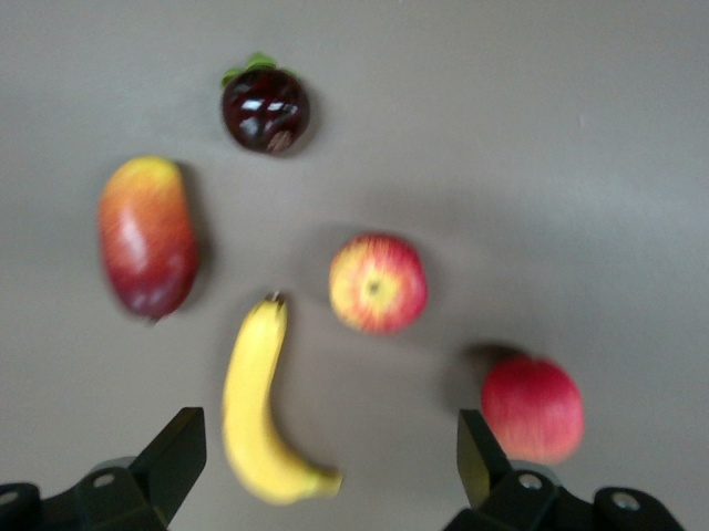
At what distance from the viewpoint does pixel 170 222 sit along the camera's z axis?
0.302 meters

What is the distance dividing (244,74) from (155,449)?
0.242 m

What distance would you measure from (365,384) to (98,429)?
9.80 inches

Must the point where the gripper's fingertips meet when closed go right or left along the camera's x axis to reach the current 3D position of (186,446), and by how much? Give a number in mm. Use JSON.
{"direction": "left", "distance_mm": 44}

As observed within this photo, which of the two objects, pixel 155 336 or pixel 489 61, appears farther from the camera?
pixel 155 336

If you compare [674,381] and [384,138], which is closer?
[384,138]

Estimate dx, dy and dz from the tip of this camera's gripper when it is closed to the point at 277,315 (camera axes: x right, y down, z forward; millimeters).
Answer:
(-53, -27, 171)

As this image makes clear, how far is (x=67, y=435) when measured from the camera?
39.1 centimetres

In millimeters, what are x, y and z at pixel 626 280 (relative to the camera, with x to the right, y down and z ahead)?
(224, 8, 355)

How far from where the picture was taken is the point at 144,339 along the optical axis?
37.0 centimetres

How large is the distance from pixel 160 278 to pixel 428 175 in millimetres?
215

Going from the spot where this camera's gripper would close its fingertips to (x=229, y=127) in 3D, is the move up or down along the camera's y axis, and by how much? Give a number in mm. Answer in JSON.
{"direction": "up", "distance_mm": 158}

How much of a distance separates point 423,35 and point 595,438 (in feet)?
1.229

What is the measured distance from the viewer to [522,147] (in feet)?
1.088

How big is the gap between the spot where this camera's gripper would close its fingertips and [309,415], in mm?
234

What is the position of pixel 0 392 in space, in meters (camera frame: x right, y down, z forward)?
(-0.320, 0.109, 0.381)

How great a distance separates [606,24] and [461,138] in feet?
0.428

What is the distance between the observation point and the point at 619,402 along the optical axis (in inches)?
14.95

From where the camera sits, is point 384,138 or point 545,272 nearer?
point 384,138

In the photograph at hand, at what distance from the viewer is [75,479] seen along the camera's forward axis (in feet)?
1.319

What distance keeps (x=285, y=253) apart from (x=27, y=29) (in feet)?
0.818

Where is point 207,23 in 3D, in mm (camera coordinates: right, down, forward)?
(-111, -182, 313)

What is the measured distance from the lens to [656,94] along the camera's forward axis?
0.323 metres

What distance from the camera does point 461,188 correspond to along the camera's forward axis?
13.35 inches

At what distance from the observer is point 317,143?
33.2 cm
